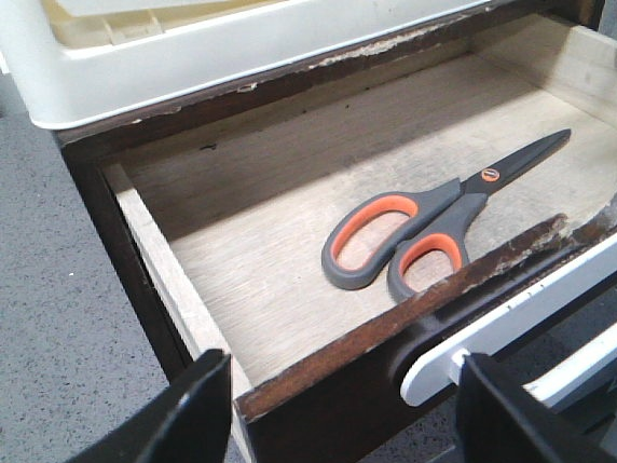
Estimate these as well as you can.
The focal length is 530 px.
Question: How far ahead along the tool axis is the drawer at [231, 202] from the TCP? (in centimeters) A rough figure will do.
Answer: 21cm

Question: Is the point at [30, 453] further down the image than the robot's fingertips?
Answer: yes

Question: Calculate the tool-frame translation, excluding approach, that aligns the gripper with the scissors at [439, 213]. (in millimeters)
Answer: right by 59mm, down by 25mm

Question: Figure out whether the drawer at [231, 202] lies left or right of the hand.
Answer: left

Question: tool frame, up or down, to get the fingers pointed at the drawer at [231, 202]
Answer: down

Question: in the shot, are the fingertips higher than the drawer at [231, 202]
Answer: no

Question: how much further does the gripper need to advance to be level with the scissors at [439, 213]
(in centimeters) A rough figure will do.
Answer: 20cm

